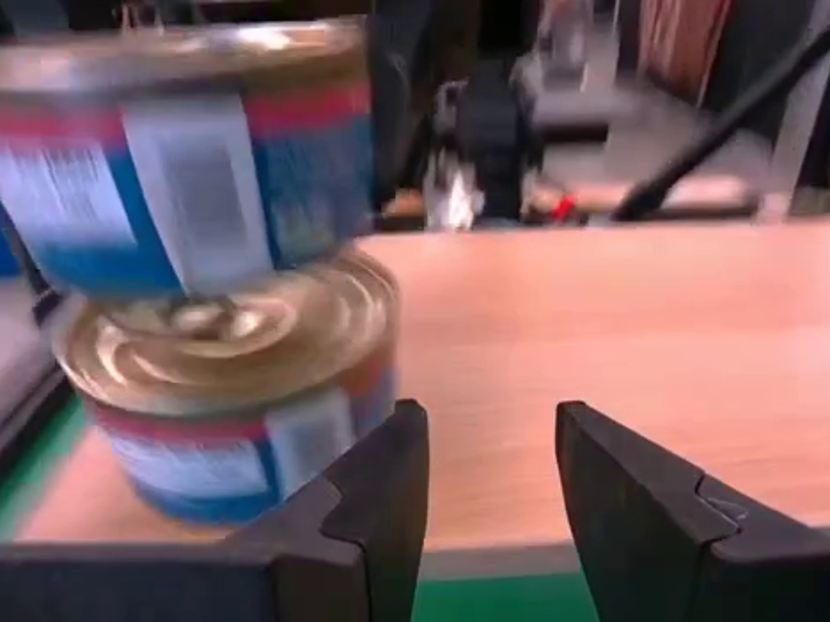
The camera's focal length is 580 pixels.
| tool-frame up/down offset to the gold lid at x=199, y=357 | up: 0.5 centimeters |
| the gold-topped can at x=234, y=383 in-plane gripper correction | left: 5.5 centimeters and up: 0.1 centimeters |
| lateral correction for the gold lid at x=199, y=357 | left: 6.4 centimeters |
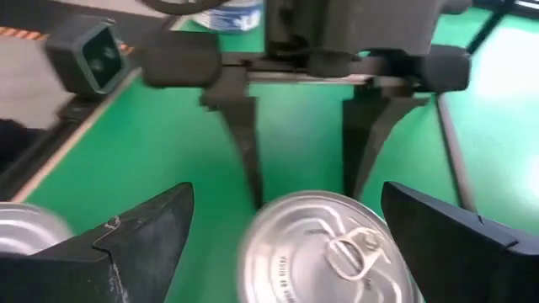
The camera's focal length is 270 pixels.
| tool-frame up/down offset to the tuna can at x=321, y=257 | down: 4.1 centimeters |
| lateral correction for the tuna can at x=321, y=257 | right: 1.6 centimeters |
